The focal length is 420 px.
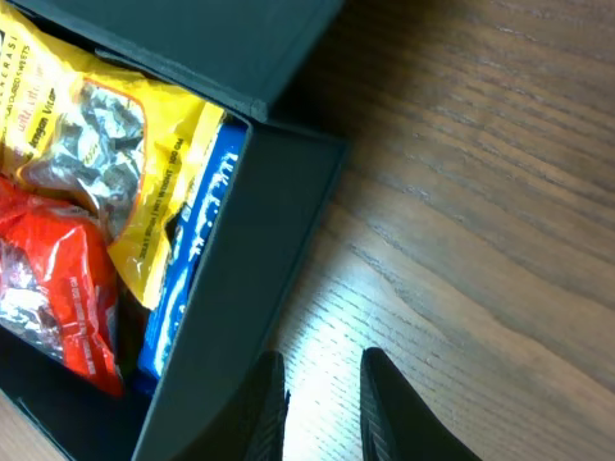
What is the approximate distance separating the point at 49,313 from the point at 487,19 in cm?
23.5

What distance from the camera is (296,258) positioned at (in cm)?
21.5

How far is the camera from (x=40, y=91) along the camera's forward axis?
0.21 m

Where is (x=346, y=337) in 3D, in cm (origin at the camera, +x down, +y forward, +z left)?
(5.5, 21.3, -2.0)

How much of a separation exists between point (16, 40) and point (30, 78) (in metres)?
0.02

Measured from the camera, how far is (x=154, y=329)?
0.692ft

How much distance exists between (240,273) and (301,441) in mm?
121

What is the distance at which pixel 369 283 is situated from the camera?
20.4cm

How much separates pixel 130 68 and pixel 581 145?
0.20 m

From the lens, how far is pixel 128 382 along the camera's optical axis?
24.5 cm

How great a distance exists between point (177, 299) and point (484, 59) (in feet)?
0.57

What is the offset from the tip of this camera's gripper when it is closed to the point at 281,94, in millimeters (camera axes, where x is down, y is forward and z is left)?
(-76, 33, 10)

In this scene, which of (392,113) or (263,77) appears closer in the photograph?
(263,77)

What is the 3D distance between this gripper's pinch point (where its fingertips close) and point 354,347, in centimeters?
12.2

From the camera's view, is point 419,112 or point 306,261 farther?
point 306,261

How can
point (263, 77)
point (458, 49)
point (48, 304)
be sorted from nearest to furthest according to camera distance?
point (263, 77)
point (458, 49)
point (48, 304)

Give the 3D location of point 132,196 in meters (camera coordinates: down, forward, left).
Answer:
(-0.016, 0.191, 0.080)

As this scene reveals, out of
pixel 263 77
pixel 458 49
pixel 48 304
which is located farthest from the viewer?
pixel 48 304

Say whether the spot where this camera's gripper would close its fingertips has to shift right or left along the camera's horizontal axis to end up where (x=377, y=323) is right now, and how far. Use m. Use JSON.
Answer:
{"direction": "right", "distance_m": 0.033}

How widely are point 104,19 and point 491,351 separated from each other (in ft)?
0.68

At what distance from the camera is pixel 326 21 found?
0.429ft

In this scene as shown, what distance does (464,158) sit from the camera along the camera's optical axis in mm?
177

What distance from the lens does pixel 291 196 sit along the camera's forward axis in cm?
17.7

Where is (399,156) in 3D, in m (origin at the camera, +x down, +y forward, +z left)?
(-0.034, 0.189, -0.042)

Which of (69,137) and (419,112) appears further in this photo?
(69,137)

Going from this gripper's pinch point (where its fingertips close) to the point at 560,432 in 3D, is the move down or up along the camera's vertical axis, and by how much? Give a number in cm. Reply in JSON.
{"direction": "down", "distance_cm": 5.2}

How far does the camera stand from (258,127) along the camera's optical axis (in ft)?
0.44
